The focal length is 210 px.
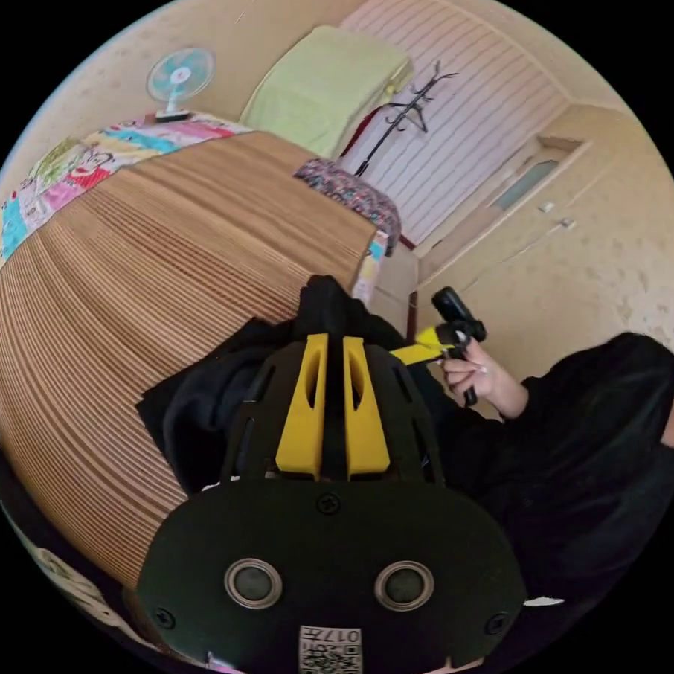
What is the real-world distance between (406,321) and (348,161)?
180.7 cm

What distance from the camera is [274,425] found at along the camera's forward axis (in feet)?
0.23

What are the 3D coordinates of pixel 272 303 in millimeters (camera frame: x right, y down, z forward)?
(-121, -63, 384)

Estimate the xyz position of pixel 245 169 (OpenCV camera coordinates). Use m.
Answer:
(-0.317, -0.581, 0.556)

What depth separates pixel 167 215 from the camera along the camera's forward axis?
342mm

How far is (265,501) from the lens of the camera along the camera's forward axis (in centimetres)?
4.5

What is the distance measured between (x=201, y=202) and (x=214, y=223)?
0.330 feet

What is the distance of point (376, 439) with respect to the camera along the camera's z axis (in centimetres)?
6.9

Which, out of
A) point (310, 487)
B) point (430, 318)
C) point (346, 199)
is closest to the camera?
point (310, 487)

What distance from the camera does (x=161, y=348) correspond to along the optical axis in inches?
9.75

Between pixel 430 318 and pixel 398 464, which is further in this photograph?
pixel 430 318

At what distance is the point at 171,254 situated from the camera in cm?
31.6

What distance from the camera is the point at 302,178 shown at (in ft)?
2.24

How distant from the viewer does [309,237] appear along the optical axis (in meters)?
0.53

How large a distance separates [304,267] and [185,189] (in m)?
0.42

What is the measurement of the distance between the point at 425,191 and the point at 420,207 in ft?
0.70

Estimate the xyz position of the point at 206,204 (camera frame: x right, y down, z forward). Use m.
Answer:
(-0.332, -0.339, 0.412)

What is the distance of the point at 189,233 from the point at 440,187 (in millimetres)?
2462

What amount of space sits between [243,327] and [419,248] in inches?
106.86

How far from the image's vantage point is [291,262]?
0.46 metres

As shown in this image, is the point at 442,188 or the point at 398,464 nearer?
the point at 398,464

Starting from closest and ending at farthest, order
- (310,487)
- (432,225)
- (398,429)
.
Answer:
1. (310,487)
2. (398,429)
3. (432,225)

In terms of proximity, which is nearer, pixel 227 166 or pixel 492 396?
pixel 492 396
